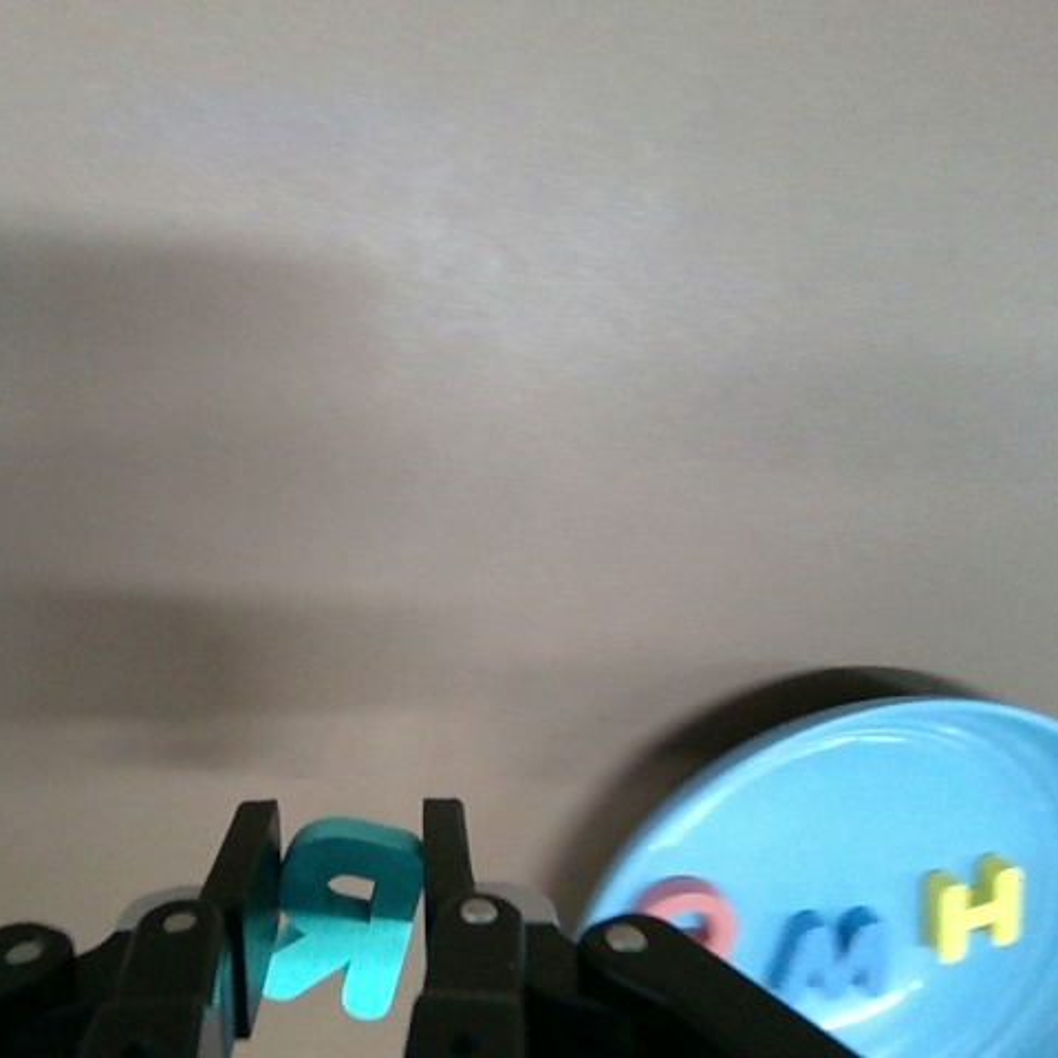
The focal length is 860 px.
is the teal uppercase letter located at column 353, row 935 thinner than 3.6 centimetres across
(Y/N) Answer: Y
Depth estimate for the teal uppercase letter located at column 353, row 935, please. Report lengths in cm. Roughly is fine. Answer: 14
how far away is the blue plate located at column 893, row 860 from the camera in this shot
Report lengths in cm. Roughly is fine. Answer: 28
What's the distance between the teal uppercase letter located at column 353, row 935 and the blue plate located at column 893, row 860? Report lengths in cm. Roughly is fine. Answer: 22
